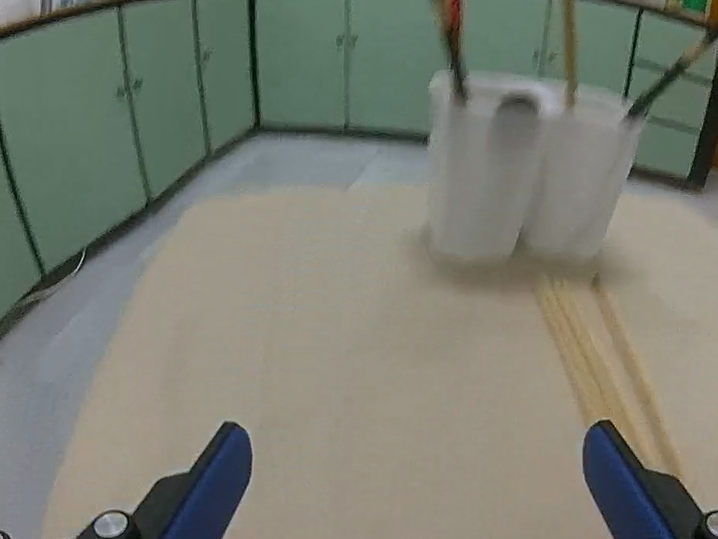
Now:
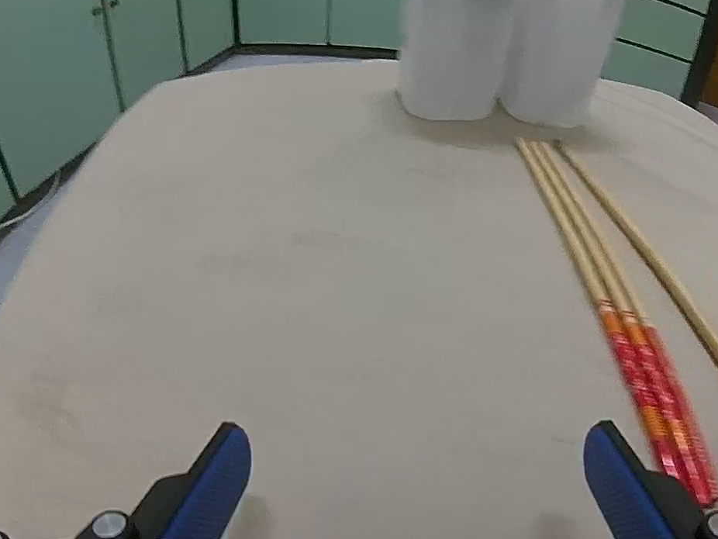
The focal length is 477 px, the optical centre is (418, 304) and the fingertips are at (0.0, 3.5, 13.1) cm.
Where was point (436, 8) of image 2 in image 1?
[462, 159]
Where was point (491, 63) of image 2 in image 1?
[514, 207]
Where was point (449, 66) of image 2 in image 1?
[474, 212]
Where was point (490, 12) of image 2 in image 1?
[512, 166]
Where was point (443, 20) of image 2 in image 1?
[469, 169]
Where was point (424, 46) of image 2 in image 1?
[451, 193]
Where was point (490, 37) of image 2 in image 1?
[512, 184]
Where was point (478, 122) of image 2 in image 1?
[501, 262]
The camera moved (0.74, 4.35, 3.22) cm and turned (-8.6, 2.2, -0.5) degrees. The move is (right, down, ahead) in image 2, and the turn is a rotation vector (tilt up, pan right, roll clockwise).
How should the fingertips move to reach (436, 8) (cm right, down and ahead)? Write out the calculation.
In image 1: (462, 159)
Lens distortion: too large to triangulate
Depth by eye ≈ 24.4 cm
Right of the camera ≈ 1.1 cm
Down from the camera ≈ -17.6 cm
From the fingertips = (right, down, depth) - fingertips = (1.1, -17.6, 24.4) - (0.0, 3.5, 13.1) = (1.1, -21.1, 11.3) cm
If I closed now, would that point be between the fingertips? no
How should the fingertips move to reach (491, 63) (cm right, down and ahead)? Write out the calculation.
In image 1: (514, 207)
Lens distortion: too large to triangulate
Depth by eye ≈ 28.0 cm
Right of the camera ≈ 4.8 cm
Down from the camera ≈ -15.7 cm
From the fingertips = (right, down, depth) - fingertips = (4.8, -15.7, 28.0) - (0.0, 3.5, 13.1) = (4.8, -19.2, 14.9) cm
If I closed now, would that point be between the fingertips? no
